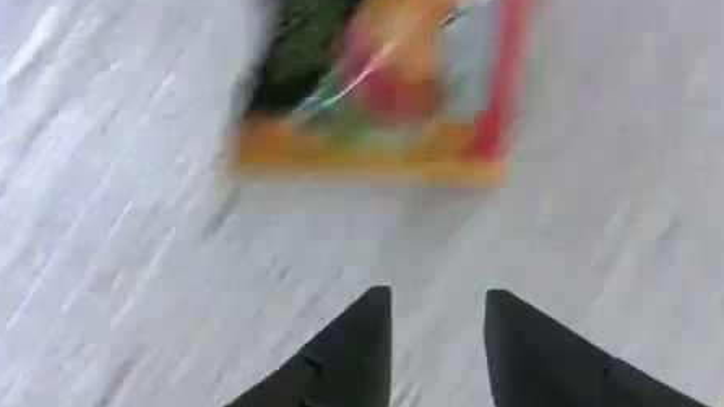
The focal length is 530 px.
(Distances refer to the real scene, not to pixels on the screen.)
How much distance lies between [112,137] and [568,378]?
116mm

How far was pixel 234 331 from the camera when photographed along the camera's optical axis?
133 millimetres

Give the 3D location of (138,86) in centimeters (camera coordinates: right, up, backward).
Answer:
(-5.4, 2.8, -13.3)

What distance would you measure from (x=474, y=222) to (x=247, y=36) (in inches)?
2.96

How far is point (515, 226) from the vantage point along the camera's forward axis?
14.0cm

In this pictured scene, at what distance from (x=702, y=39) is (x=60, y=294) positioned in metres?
0.18

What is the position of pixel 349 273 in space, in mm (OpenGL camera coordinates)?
(-3, -18, -136)

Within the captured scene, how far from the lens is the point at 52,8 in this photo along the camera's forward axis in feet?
0.43

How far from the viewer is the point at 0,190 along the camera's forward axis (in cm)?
13.0

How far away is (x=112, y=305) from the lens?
0.13m

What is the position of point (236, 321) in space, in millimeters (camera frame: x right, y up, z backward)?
(-31, -30, -134)

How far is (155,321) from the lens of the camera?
13.2cm

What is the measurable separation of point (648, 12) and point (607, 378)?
0.12 meters

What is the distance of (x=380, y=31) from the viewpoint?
0.13 m

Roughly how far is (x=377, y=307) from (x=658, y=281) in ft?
0.31

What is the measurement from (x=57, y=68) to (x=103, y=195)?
0.105 ft

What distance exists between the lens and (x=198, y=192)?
0.439 feet

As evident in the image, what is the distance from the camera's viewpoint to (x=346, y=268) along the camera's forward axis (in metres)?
0.14
